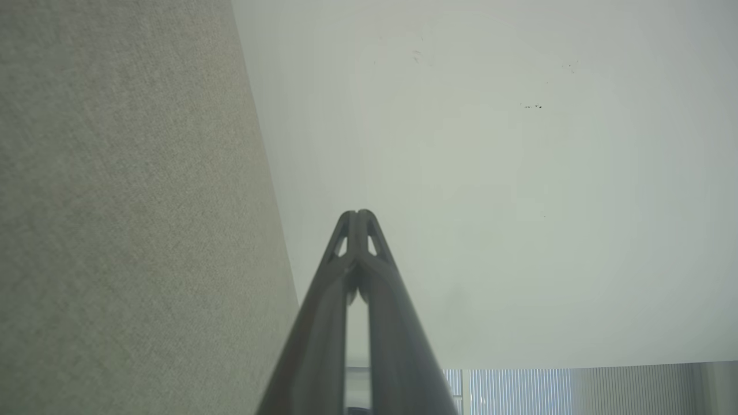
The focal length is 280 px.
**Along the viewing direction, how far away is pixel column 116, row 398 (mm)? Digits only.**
151

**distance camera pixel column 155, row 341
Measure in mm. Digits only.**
179

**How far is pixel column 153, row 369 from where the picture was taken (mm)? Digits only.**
177

